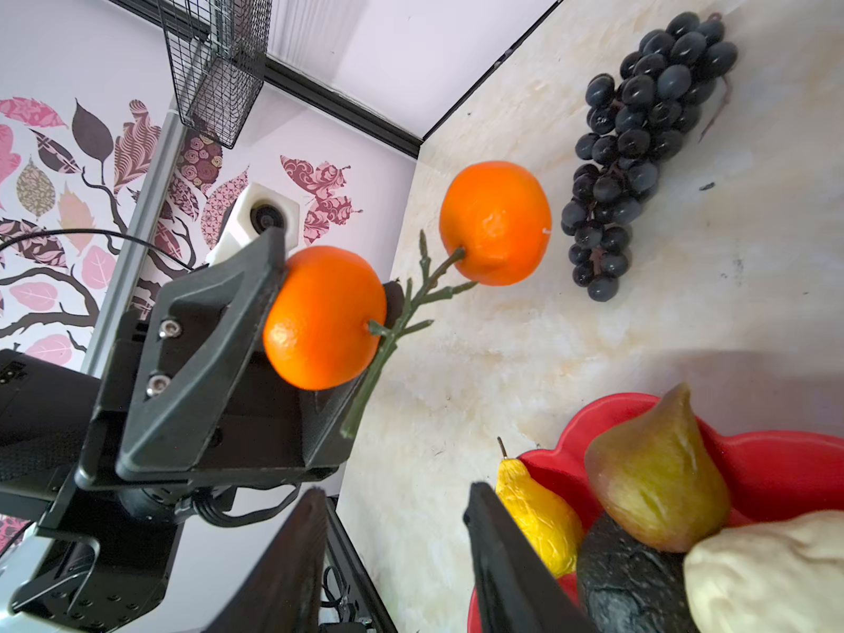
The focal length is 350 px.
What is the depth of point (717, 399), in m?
0.194
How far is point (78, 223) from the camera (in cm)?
56.0
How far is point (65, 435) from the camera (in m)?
0.166
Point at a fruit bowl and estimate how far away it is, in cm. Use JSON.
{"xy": [790, 473], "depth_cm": 13.5}
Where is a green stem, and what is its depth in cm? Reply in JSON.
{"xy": [393, 333], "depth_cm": 11.4}
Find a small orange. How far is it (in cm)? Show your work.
Location: (495, 207)
Opposite edges: (439, 223), (550, 223)
Apparent size = 550 − 439 = 111 px
True size ≈ 3.9 cm
Distance from the camera = focal length × true size ÷ apparent size = 350 × 3.9 ÷ 111 = 12.3 cm
